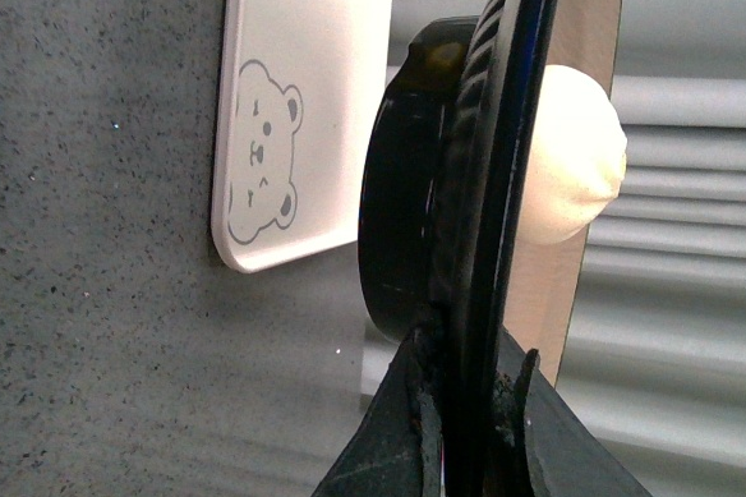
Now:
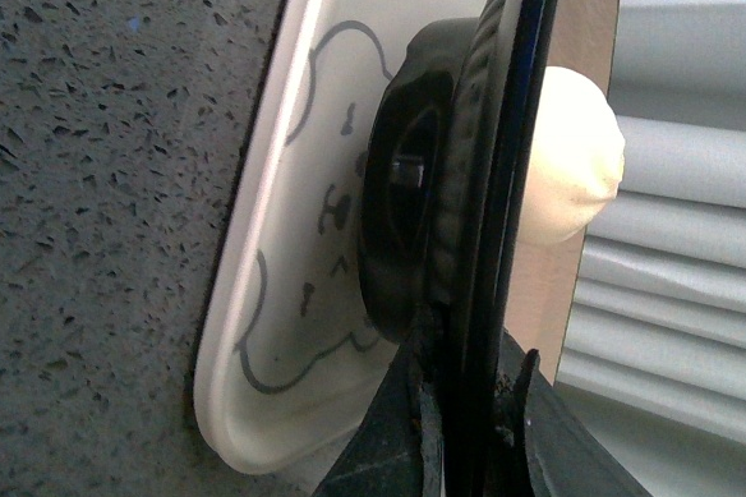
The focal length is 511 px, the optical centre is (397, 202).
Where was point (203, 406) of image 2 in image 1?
[216, 242]
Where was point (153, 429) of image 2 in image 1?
[195, 256]
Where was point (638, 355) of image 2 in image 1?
hidden
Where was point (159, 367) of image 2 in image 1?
[193, 228]
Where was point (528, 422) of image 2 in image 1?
on the gripper
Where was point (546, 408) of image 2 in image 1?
on the gripper
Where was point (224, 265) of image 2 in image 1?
[214, 181]
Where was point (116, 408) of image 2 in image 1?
[182, 243]
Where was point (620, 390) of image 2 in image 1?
hidden
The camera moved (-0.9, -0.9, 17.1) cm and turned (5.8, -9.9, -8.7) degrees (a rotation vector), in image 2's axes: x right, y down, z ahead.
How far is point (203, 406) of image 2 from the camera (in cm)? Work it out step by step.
Same point in image 1: (216, 242)
Lens distortion: small
With the camera's turn undone = (216, 242) rotated by (-5.8, 9.9, 8.7) degrees = (301, 271)
Parallax in y = 271 - 406 = -135 px
Pixels from centre = 271 - 202 = 69 px
Depth = (focal length * move down - pixels from centre * move ahead) / parallax = (511 * (-0.9) - 69 * 17.1) / (-135) = (-459.9 - 1179.9) / (-135) = -1639.8 / (-135) = 12.1 cm
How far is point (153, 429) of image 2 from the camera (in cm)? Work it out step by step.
Same point in image 1: (195, 256)
Lens distortion: small
With the camera's turn undone = (195, 256) rotated by (-5.8, 9.9, 8.7) degrees = (280, 281)
Parallax in y = 281 - 429 = -148 px
Pixels from centre = 281 - 202 = 79 px
Depth = (focal length * move down - pixels from centre * move ahead) / parallax = (511 * (-0.9) - 79 * 17.1) / (-148) = (-459.9 - 1350.9) / (-148) = -1810.8 / (-148) = 12.2 cm
